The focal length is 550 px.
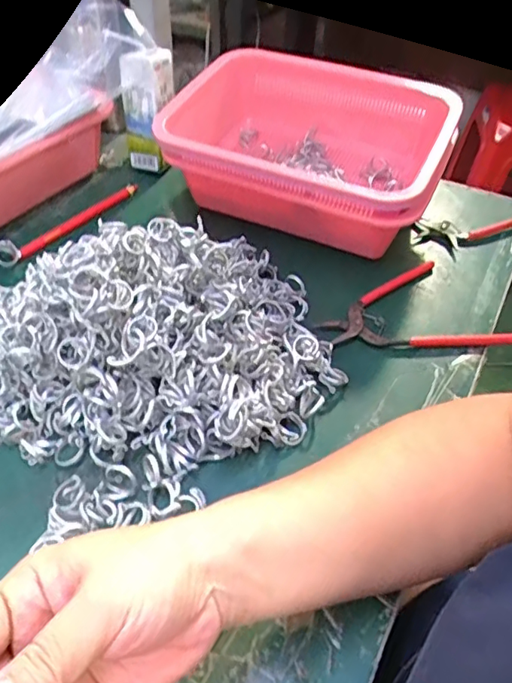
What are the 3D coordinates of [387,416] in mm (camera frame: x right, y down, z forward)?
(99, 57, 413)

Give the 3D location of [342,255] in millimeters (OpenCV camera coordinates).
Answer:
(86, -85, 540)

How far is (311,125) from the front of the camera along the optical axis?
606 millimetres

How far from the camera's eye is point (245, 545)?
0.814 feet

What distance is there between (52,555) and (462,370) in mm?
340

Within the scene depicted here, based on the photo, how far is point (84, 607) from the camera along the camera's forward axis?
0.20 metres

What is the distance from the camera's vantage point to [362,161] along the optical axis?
1.825ft

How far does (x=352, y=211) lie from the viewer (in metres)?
0.48

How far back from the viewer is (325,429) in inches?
16.10

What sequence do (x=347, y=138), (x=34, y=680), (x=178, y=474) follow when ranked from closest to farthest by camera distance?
(x=34, y=680) < (x=178, y=474) < (x=347, y=138)

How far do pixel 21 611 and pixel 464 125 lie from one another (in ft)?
4.14

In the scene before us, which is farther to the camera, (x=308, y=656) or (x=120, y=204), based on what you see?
(x=120, y=204)

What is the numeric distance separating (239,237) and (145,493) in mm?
256

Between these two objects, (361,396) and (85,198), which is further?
(85,198)

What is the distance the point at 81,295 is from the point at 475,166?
1185 mm

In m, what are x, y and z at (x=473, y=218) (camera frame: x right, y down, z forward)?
(0.267, -0.151, 0.670)

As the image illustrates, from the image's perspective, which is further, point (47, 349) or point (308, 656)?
point (47, 349)

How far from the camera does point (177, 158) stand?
525mm

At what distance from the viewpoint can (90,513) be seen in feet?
1.14

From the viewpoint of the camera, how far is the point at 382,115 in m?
0.57

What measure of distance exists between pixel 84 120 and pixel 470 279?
41.8 cm

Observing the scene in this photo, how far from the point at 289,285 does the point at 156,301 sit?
0.478 ft

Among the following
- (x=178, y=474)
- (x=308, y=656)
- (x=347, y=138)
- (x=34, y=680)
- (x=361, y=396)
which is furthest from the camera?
(x=347, y=138)
